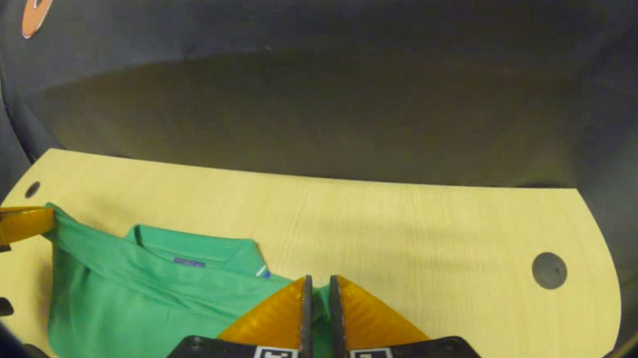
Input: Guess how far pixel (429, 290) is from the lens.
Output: I'd say 7.6 inches.
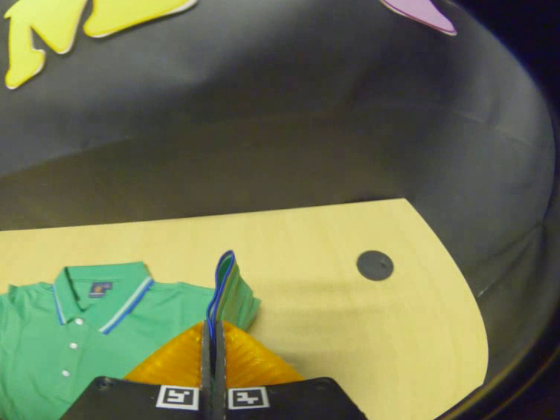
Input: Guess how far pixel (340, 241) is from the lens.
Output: I'd say 13.2 inches.
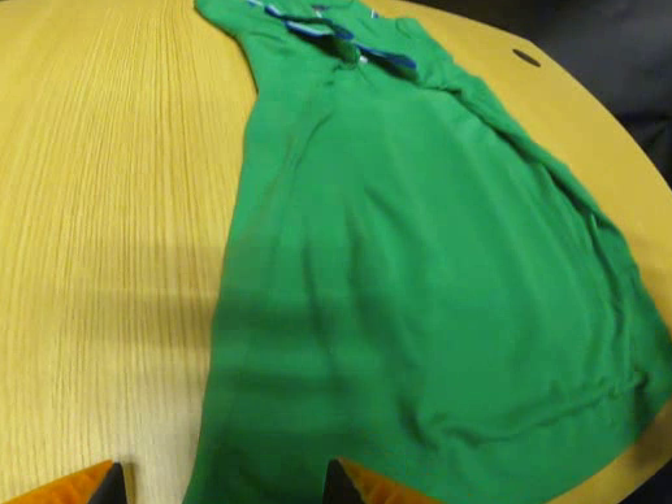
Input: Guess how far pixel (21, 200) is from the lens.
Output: I'd say 7.5 inches.
